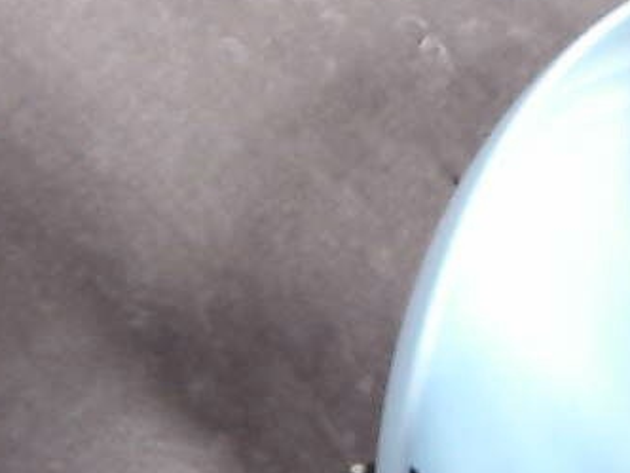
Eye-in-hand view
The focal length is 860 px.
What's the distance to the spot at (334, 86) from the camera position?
335 mm

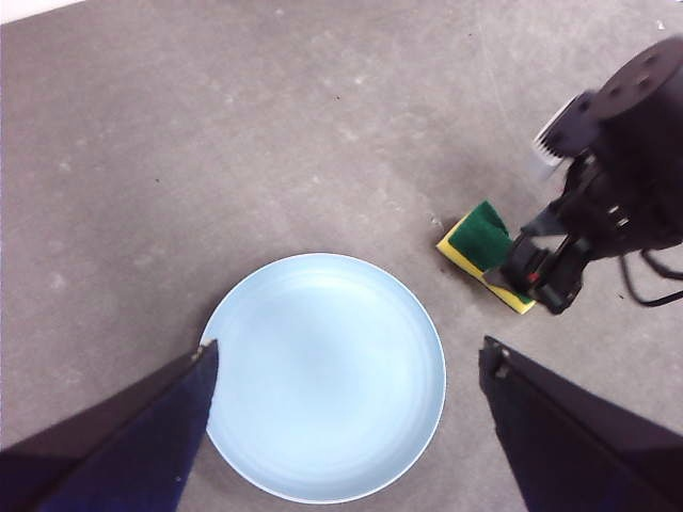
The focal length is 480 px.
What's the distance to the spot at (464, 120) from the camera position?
587 mm

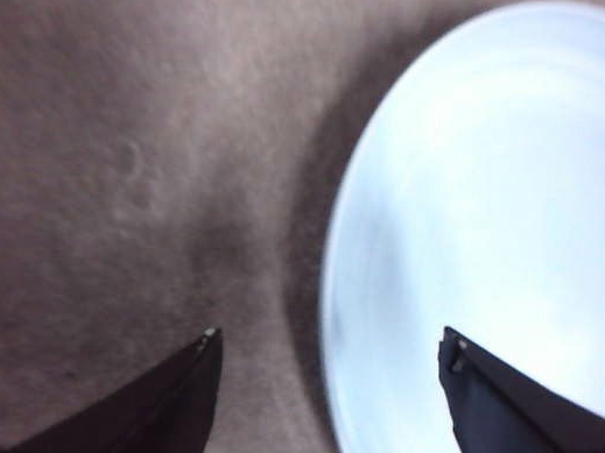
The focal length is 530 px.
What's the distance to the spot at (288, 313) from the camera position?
156 mm

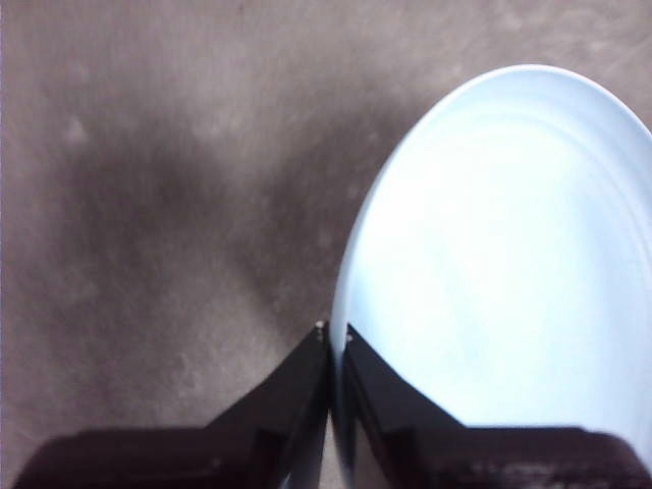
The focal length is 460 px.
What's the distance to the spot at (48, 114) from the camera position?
263 mm

